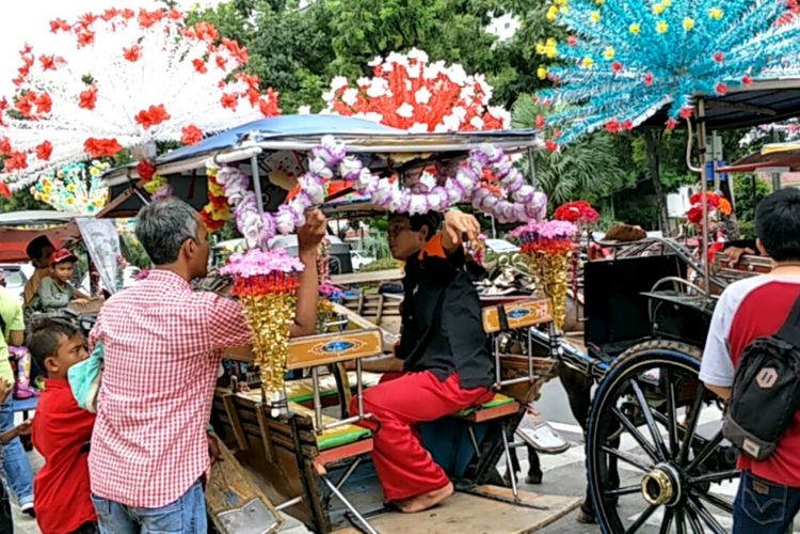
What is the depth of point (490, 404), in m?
4.227
